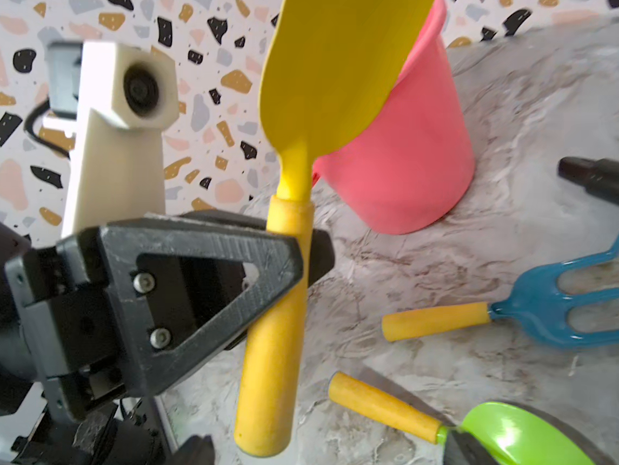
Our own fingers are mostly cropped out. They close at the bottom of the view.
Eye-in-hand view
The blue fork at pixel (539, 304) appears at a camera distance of 30 cm.
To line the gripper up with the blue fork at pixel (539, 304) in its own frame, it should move 17 cm right and 9 cm down.
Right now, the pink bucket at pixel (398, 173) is 31 cm from the gripper tips.
